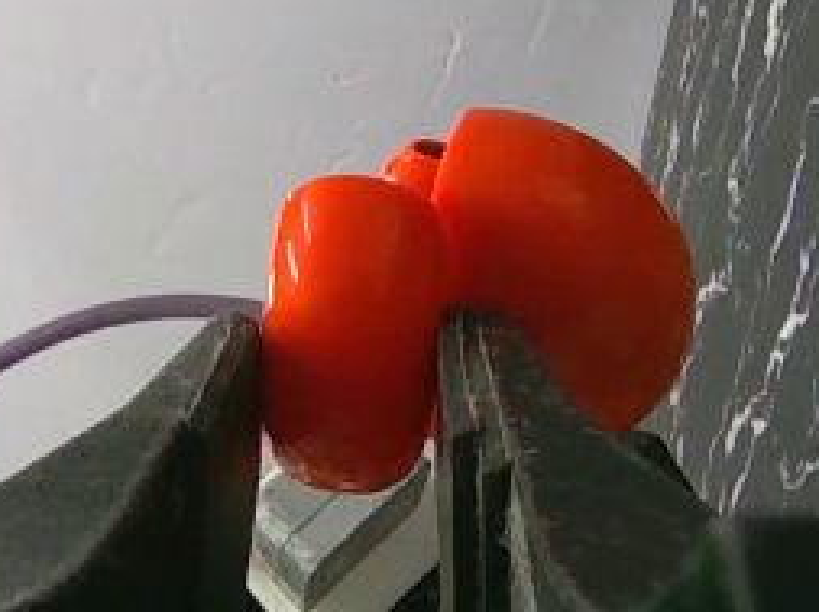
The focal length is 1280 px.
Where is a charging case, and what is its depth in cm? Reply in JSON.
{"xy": [351, 286], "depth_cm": 13.2}
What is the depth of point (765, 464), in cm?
50.3
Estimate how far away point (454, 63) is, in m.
0.902
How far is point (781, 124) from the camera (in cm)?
56.5
